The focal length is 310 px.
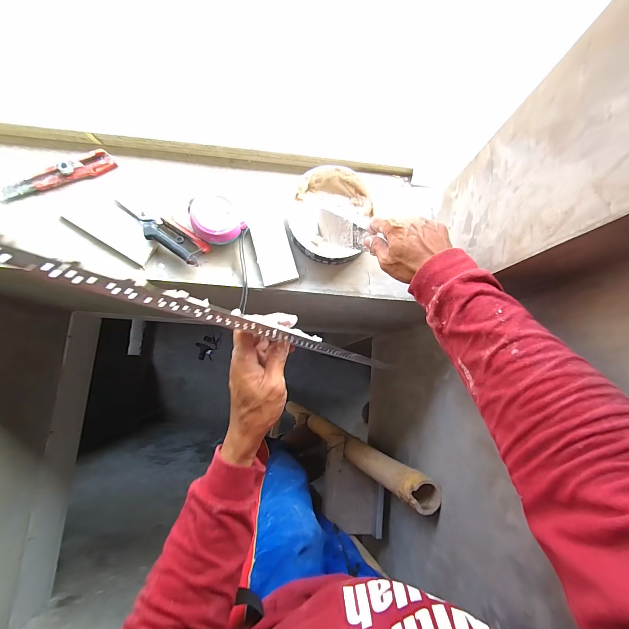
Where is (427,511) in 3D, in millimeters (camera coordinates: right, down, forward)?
(220, 380, 580)

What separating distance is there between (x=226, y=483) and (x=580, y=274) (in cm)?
43.2

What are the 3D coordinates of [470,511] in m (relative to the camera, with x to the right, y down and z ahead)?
(0.252, 0.316, 0.483)

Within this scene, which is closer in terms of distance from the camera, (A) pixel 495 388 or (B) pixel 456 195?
(A) pixel 495 388

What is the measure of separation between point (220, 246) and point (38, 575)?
1243mm

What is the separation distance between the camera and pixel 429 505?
0.58 metres

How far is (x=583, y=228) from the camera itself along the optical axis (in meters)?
0.24

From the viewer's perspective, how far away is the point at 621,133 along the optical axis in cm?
22.1

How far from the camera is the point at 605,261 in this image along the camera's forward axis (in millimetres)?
300

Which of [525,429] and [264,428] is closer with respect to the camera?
[525,429]

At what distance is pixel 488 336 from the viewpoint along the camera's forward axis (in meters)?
0.29

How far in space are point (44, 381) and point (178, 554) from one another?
89.8cm

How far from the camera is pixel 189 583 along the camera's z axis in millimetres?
289

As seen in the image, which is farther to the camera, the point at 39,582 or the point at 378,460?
the point at 39,582

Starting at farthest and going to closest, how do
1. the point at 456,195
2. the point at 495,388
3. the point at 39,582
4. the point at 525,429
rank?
1. the point at 39,582
2. the point at 456,195
3. the point at 495,388
4. the point at 525,429

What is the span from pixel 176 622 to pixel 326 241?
0.47 m

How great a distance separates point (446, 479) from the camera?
1.842 ft

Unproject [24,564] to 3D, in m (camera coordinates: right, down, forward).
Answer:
(-0.839, 0.725, 0.902)

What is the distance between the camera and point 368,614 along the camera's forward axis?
0.989 feet

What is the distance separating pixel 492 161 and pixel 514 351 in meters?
0.25

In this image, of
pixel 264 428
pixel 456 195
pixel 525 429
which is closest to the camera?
pixel 525 429

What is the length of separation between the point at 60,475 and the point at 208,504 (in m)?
1.07

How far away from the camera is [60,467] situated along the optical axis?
1.01m
